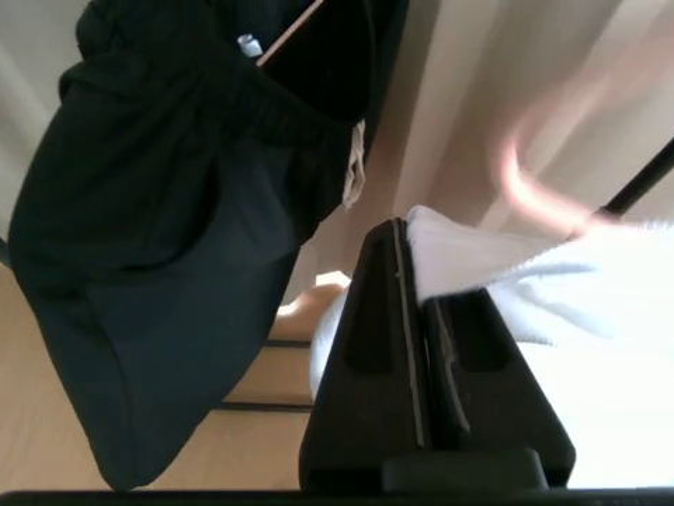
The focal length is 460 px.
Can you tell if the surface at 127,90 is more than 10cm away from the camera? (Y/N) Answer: Y
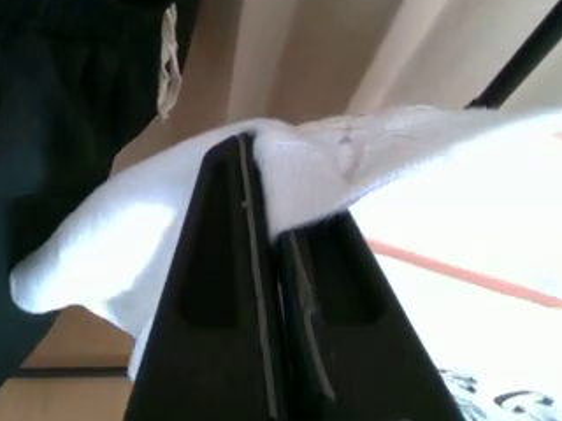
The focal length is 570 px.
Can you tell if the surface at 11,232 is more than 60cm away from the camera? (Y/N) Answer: N
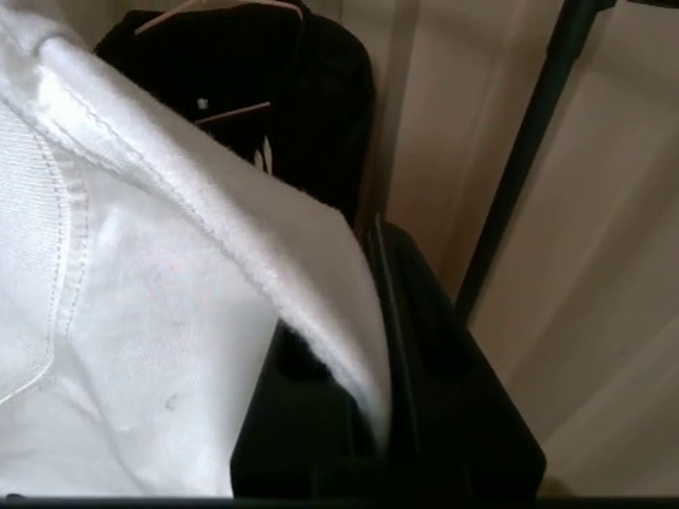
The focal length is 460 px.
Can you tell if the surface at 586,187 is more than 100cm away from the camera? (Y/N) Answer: N
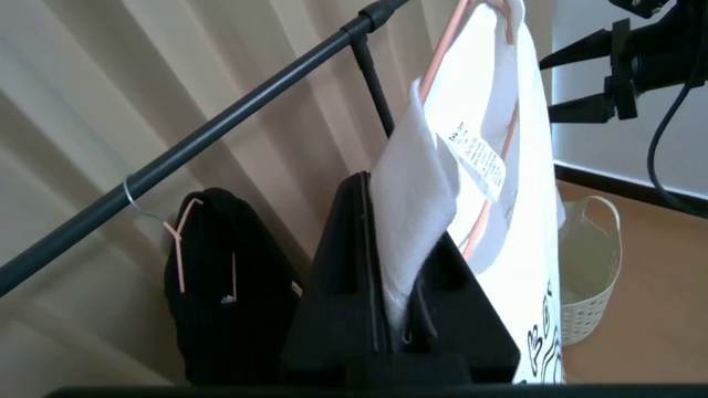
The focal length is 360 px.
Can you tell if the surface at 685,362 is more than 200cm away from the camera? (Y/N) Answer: N
